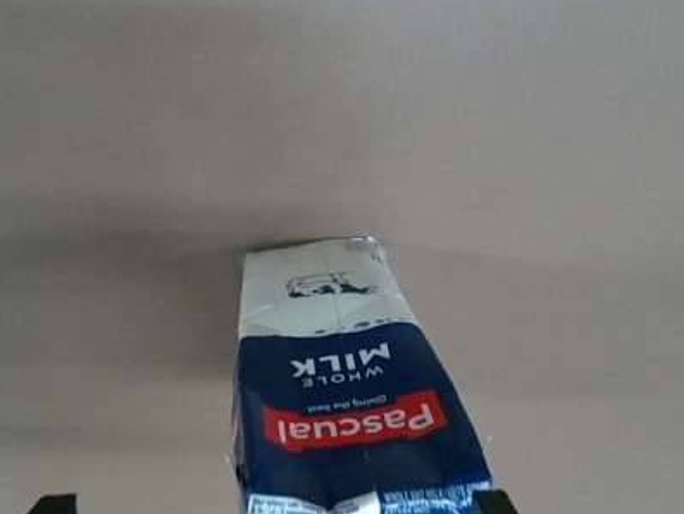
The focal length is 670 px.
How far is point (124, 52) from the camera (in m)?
0.31
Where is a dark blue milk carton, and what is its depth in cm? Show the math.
Location: (359, 456)
Opposite edges: (236, 463), (478, 441)
Apparent span = √((478 − 236)² + (463 − 441)²) = 243 px
True span ≈ 6.9 cm
Distance = focal length × true span ÷ apparent span = 670 × 6.9 ÷ 243 = 19.0 cm
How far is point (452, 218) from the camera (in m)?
0.36
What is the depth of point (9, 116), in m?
0.32
